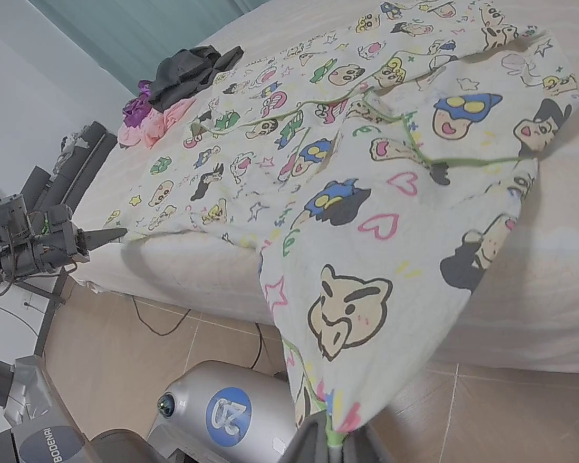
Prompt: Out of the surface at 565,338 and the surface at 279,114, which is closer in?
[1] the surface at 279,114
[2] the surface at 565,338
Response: 2

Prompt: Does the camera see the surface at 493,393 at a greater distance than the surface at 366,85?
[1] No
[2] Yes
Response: 2

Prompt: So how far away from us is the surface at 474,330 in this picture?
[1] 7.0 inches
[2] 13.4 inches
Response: 1

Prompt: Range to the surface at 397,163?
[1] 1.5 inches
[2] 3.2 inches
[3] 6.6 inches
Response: 3

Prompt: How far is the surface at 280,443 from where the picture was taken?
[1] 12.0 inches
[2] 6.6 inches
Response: 1

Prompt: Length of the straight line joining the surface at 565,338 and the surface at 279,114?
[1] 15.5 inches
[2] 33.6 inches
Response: 1

